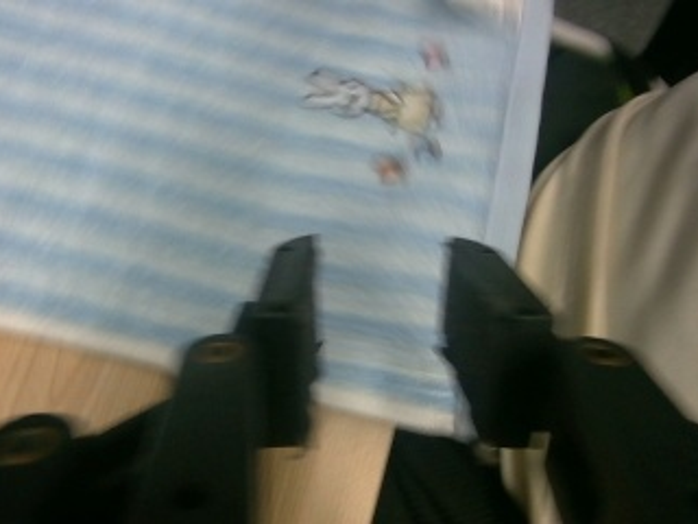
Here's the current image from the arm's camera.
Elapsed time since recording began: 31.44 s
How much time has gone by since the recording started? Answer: 31.44 seconds have gone by since the recording started.
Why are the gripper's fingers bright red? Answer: They aren't red; they're black.
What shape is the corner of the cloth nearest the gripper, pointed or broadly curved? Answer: Pointed, roughly a right angle
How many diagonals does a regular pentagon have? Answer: A regular pentagon has five diagonals.
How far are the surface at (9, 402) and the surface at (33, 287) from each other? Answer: 44 millimeters
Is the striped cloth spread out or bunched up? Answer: It is spread out flat.
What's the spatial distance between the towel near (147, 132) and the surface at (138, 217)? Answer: 38 millimeters
